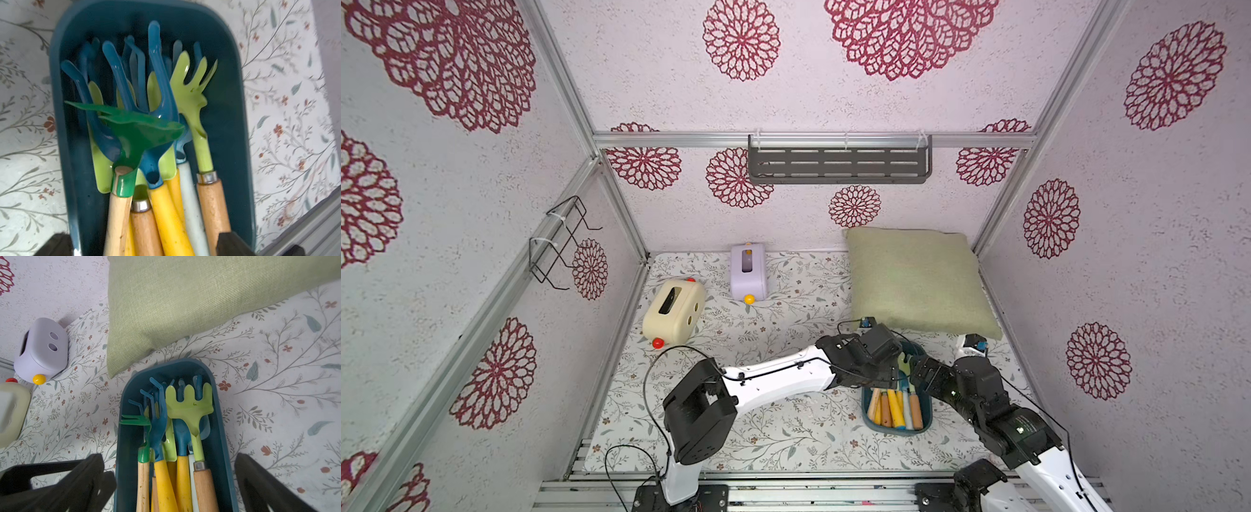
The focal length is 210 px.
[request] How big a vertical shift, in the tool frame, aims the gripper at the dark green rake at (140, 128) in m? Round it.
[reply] Up by 0.02 m
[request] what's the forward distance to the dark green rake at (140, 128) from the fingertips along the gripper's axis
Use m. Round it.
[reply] 0.07 m
